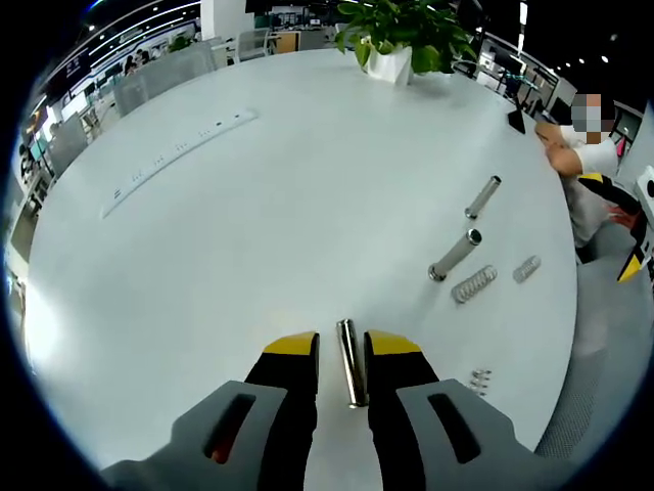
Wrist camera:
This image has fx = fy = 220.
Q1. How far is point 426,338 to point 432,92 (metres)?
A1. 0.645 m

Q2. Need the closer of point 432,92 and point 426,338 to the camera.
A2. point 426,338

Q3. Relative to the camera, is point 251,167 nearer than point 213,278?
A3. no

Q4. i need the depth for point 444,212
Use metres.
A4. 0.206 m

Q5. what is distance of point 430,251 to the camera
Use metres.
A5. 0.178 m

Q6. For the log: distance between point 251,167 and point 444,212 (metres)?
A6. 0.213 m

